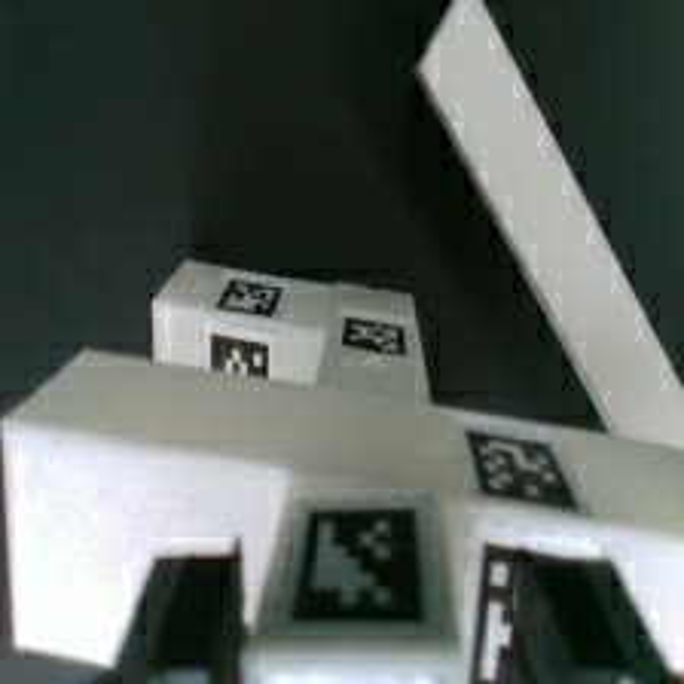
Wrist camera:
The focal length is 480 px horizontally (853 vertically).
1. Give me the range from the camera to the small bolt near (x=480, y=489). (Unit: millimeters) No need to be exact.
I can't answer that: there isn't a small bolt in the photo.
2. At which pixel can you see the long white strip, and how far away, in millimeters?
(x=551, y=215), 153 millimeters
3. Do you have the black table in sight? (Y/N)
Y
